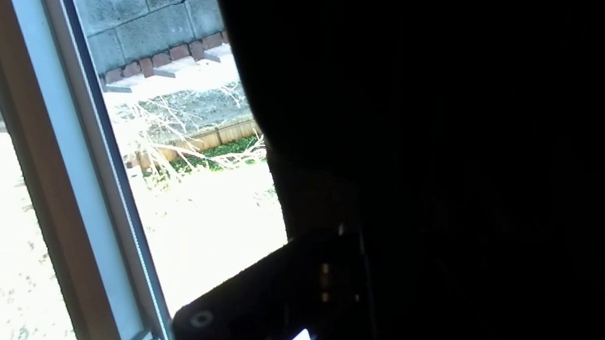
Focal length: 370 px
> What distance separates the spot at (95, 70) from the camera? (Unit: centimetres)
37.9 cm
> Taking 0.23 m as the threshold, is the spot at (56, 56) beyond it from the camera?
yes
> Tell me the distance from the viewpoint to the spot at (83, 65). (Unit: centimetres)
36.6 cm
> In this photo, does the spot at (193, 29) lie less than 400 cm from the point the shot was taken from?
yes
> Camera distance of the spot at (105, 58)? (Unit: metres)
2.045 m
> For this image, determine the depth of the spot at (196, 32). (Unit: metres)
1.912 m
